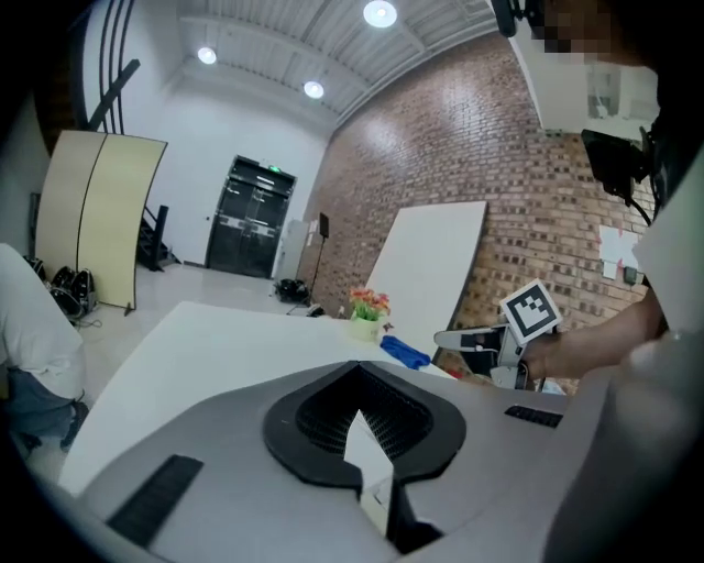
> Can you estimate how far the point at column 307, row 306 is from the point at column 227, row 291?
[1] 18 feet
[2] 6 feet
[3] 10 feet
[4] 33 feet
2
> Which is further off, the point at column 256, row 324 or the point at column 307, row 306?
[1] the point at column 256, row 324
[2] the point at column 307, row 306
2
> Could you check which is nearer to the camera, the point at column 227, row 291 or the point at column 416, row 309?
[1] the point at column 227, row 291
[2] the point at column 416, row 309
2
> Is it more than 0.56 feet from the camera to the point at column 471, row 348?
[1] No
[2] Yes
2
